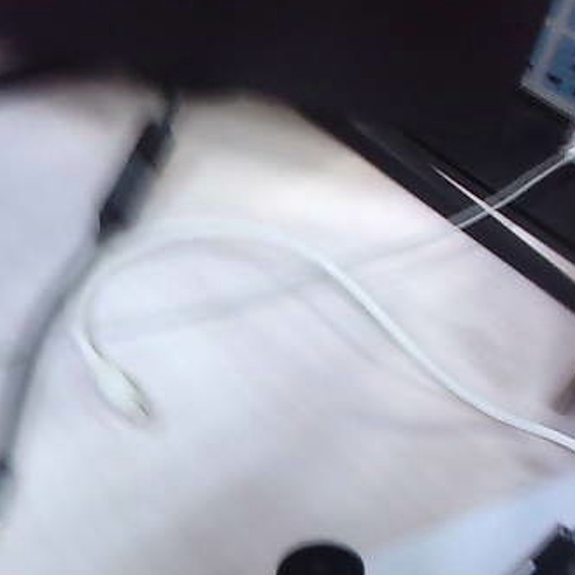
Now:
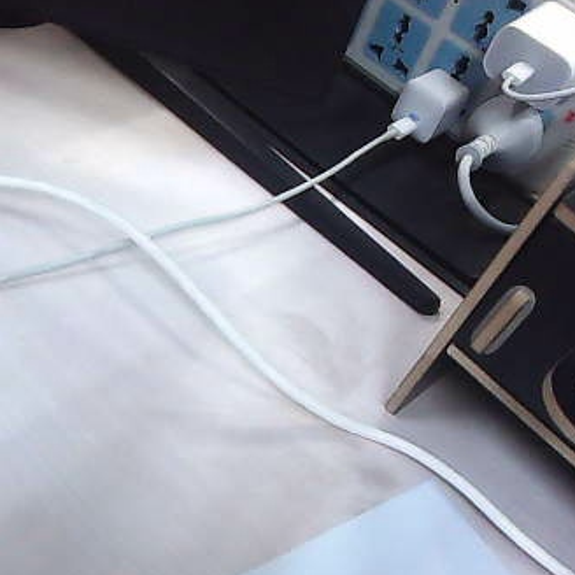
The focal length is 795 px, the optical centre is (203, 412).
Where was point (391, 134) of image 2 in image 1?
[569, 159]
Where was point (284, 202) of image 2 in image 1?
[462, 229]
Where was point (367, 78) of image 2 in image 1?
[547, 106]
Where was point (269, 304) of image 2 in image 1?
[444, 319]
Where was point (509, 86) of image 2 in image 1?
out of view
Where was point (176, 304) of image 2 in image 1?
[362, 322]
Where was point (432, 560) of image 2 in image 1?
out of view
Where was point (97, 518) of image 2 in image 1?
[296, 490]
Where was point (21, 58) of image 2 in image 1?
[236, 125]
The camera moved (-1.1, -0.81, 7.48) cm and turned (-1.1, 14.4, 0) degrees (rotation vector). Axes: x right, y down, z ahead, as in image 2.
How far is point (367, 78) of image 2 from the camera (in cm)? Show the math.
Same point in image 1: (547, 106)
Lens distortion: small
Corrected for the turn = (547, 106) rotated by (1.1, -14.4, 0) degrees = (330, 111)
Parallax in x = 330 - 367 = -37 px
Pixels from centre = 330 - 203 = 127 px
Depth = (focal length × move right - pixels from centre × move ahead) / parallax = (795 × (-1.1) - 127 × 7.48) / (-37) = (-874.5 - 949.96) / (-37) = -1824.46 / (-37) = 49.3 cm
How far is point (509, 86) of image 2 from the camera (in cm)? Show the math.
Same point in image 1: out of view, so can't triangulate
Depth ≈ 36.9 cm
